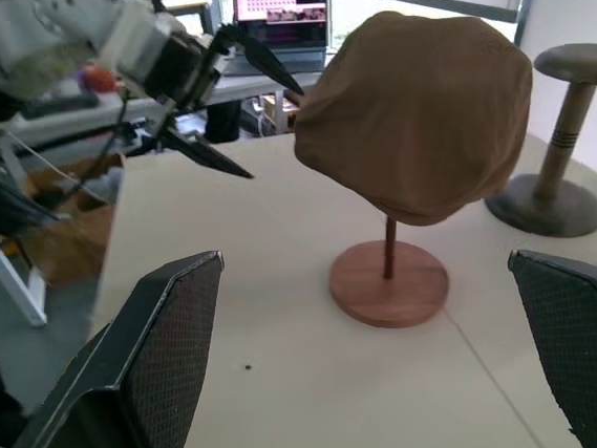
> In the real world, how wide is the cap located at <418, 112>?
roughly 18.6 centimeters
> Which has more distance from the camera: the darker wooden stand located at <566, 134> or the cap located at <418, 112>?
Probably the darker wooden stand.
